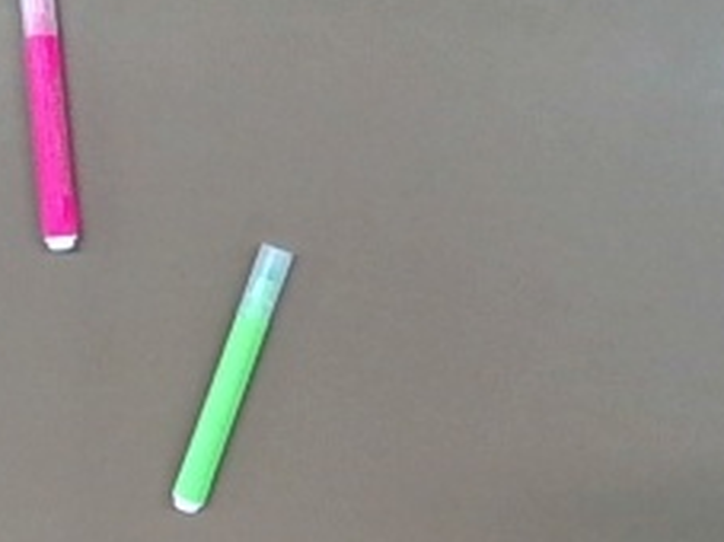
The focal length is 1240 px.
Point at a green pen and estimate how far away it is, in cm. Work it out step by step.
Pixel: (269, 269)
Endpoints: (184, 512), (276, 250)
Size in pixels = sqrt((276 - 184)**2 + (512 - 250)**2) = 278 px
Physical size ~ 13.2 cm
Distance from the camera = focal length * physical size / size in pixels = 1240 * 13.2 / 278 = 58.9 cm
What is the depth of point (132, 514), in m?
0.60
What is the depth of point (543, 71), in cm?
57.0
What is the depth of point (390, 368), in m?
0.59
